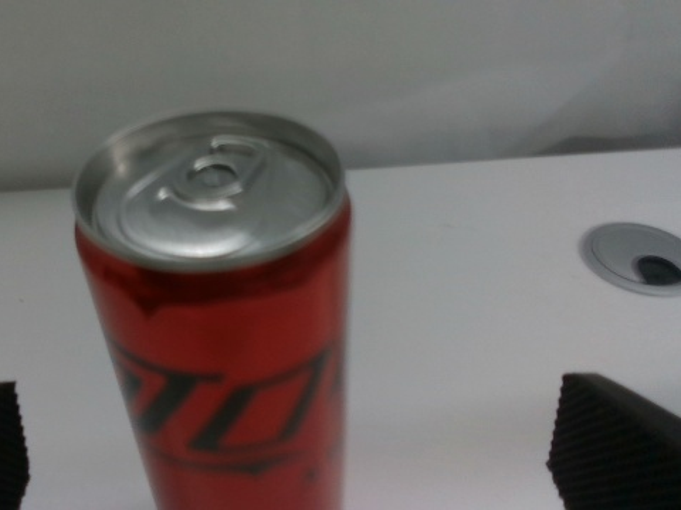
(1) Which sideways direction, right or left, would not bring the gripper nearer to the round grey grommet as the camera sees it?
Solution: Left.
(2) Would the test x > width / 2 evaluate to true for the round grey grommet?
Solution: Yes.
